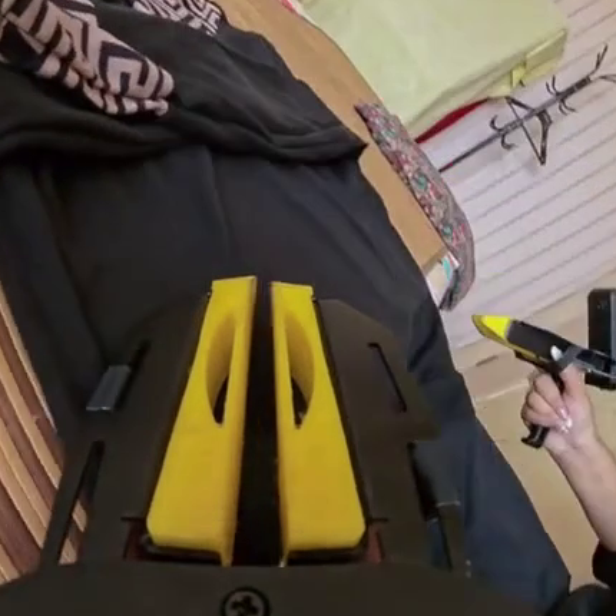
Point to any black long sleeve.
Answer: (188, 225)
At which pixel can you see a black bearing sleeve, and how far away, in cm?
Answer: I can't find the black bearing sleeve in this picture.
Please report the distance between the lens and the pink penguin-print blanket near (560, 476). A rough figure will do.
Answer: I don't see the pink penguin-print blanket anywhere in the frame.
